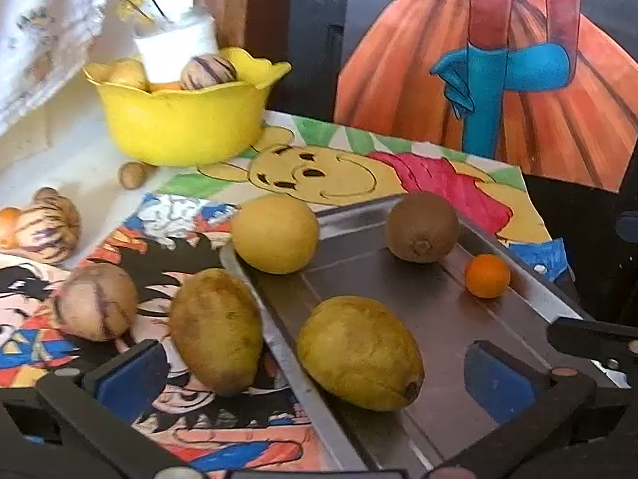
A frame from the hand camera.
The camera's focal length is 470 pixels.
**Suppose the brownish striped fruit @ (96,300) was accidentally set down in the small orange @ (487,275)'s spot. To return it, should it go right or left in this view?**
left

**Does nudging the large yellow-green fruit @ (274,232) on its left side, as the camera sees it, move it farther or closer, relative to the small orange @ (487,275)?**
closer

